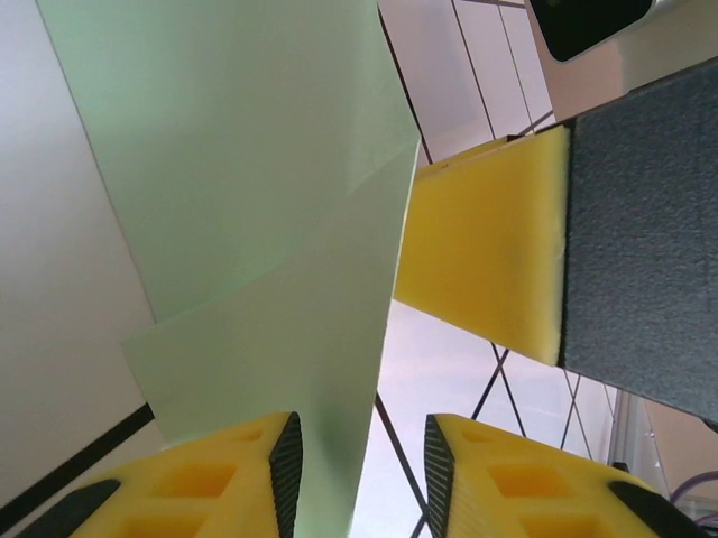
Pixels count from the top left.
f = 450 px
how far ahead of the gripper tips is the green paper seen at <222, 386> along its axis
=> 1.8 cm
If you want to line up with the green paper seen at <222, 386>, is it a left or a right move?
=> left
